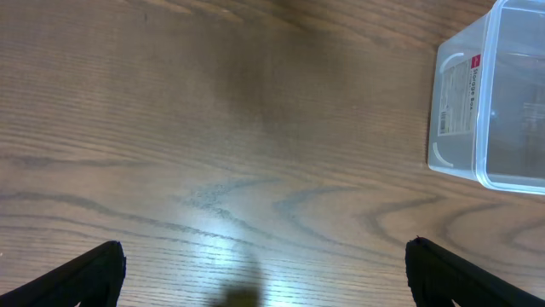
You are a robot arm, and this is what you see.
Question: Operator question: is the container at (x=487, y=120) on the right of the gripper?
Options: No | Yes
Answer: Yes

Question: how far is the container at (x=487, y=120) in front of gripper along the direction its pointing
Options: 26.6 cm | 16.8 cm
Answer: 16.8 cm

